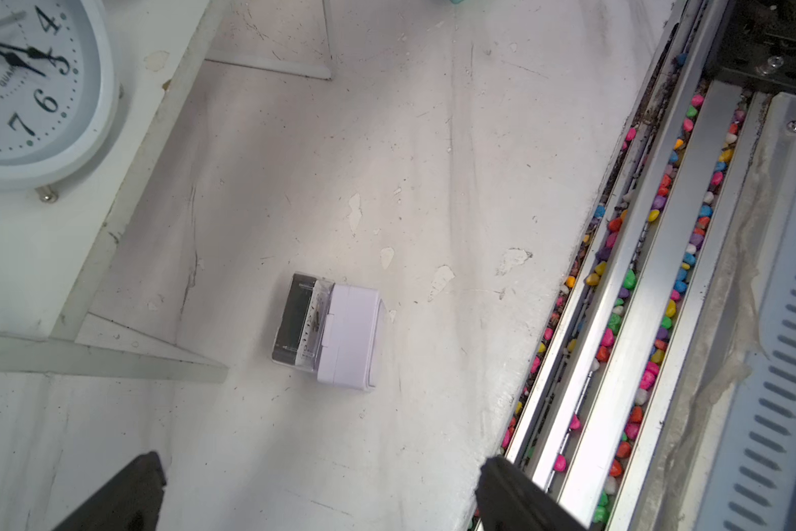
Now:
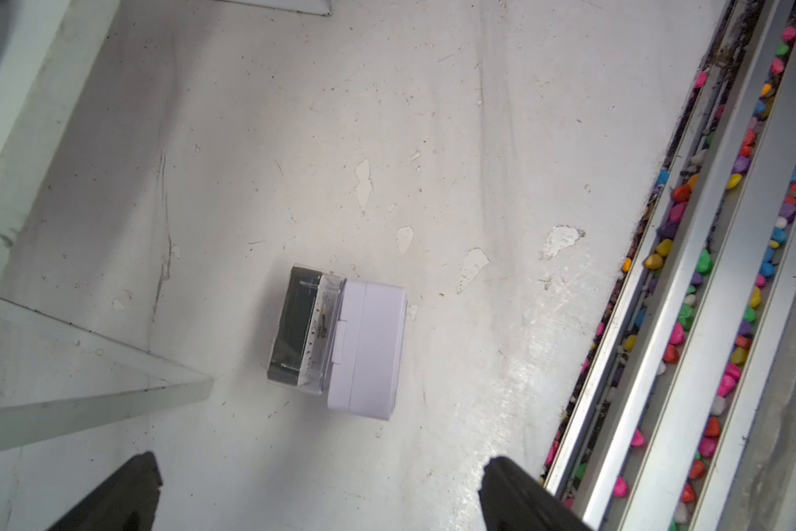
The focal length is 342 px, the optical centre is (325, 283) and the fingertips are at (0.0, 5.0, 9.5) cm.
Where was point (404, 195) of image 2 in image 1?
[387, 222]
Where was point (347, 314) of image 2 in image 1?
[334, 309]
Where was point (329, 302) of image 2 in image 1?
[321, 301]
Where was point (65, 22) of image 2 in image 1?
[158, 111]
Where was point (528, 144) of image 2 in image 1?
[487, 183]
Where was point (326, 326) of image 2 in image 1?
[318, 320]
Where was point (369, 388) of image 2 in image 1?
[349, 366]
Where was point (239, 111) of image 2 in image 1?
[256, 153]
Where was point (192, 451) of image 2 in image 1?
[208, 427]
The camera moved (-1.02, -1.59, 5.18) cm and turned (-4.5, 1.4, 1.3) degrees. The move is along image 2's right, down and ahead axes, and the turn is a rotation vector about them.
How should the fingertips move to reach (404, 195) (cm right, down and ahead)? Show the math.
Match in image 1: (387, 222)
Lens distortion: small
Without the rotation = (387, 222) rotated by (4.5, -1.4, -1.3) degrees = (378, 193)
Disparity in x = 378 − 404 = -26 px
Pixels from centre = 378 − 325 = 53 px
Depth = (focal length × move right − pixels from centre × move ahead) / disparity = (342 × (-1.02) − 53 × 5.18) / (-26) = (-348.84 − 274.54) / (-26) = -623.38 / (-26) = 24.0 cm
Right of the camera ≈ 5.6 cm
Down from the camera ≈ -5.8 cm
Offset = (right, down, depth) − fingertips = (5.6, -5.8, 24.0) − (0.0, 5.0, 9.5) = (5.6, -10.8, 14.5) cm
Is that point where the fingertips would close? no
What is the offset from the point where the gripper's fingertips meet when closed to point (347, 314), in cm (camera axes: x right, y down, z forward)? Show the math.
Match in image 1: (334, 309)
Lens distortion: small
Without the rotation = (334, 309) rotated by (4.5, -1.4, -1.3) degrees = (326, 282)
Disparity in y = 282 − 314 = -32 px
Pixels from centre = 282 − 283 = -1 px
Depth = (focal length × move down − pixels from centre × move ahead) / disparity = (342 × (-1.59) − (-1) × 5.18) / (-32) = (-543.78 − (-5.18)) / (-32) = -538.6 / (-32) = 16.8 cm
Right of the camera = (x − centre x) × depth / focal length = (347 − 325) × 16.8 / 342 = 1.1 cm
Down from the camera = (y − centre y) × depth / focal length = (314 − 283) × 16.8 / 342 = 1.5 cm
Offset = (right, down, depth) − fingertips = (1.1, 1.5, 16.8) − (0.0, 5.0, 9.5) = (1.1, -3.5, 7.3) cm
Is that point where the fingertips would close? no
